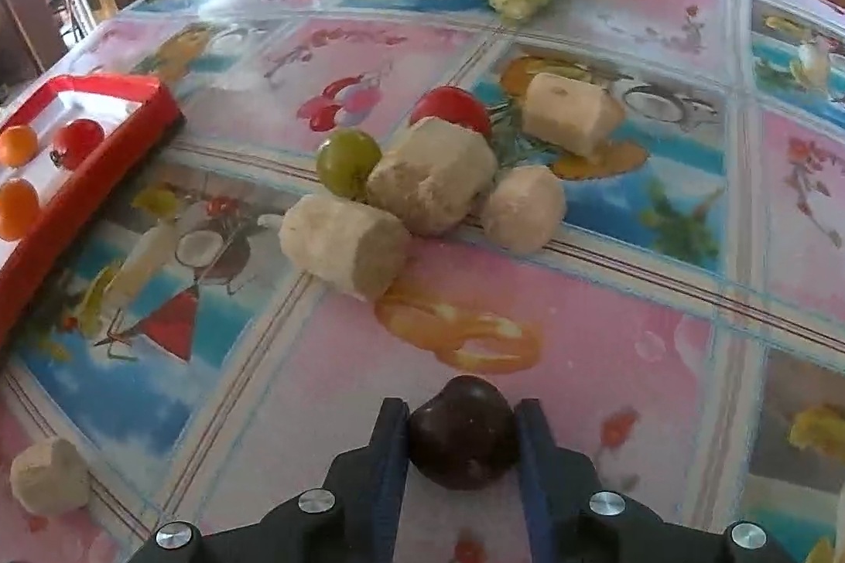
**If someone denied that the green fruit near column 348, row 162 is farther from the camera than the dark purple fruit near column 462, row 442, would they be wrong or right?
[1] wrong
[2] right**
1

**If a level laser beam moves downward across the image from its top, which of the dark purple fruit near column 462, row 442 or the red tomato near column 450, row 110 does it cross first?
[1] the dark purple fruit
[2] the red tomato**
2

